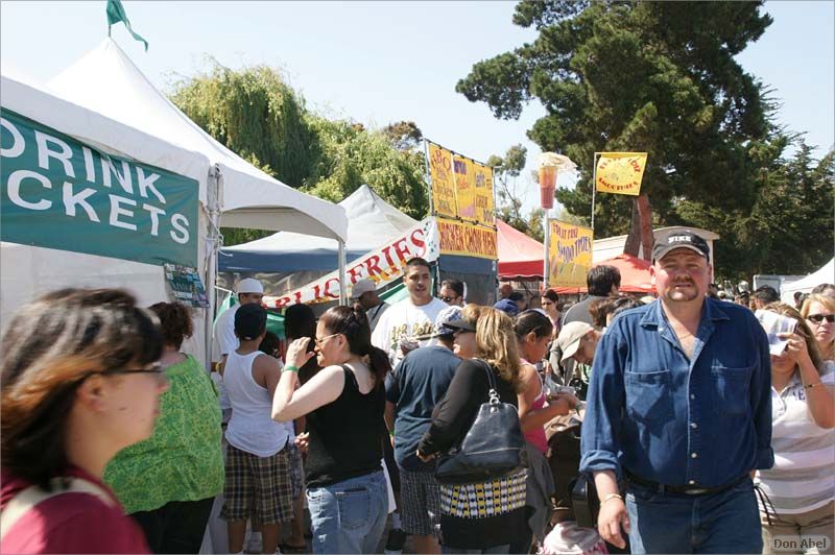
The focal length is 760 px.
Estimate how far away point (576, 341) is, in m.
5.004
